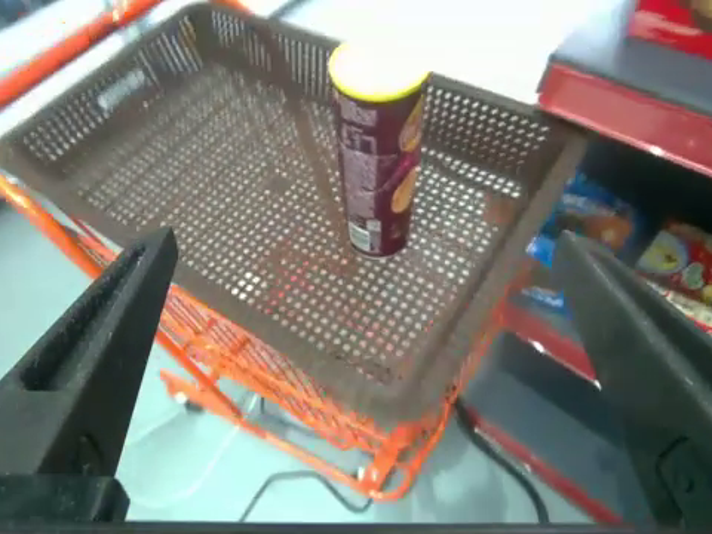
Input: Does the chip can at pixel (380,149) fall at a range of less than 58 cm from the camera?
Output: Yes
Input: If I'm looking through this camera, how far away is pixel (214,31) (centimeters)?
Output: About 65.0 cm
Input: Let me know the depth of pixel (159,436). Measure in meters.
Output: About 1.102 m
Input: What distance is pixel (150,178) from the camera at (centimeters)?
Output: About 56.5 cm
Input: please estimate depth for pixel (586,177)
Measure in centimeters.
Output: About 80.3 cm
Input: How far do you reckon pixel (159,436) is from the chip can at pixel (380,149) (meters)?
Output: About 1.006 m
